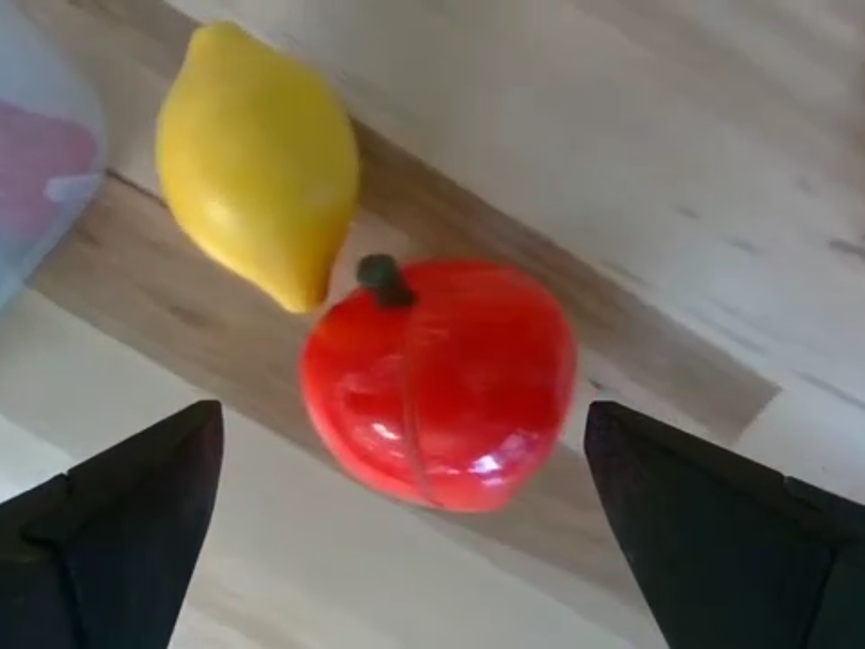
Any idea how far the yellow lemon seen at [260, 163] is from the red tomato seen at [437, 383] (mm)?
55 mm
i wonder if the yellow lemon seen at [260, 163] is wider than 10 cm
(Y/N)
N
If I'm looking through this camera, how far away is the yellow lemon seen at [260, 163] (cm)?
11.4 cm
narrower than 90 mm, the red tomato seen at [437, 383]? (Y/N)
Y
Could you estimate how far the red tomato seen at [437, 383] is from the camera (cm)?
11.2 cm
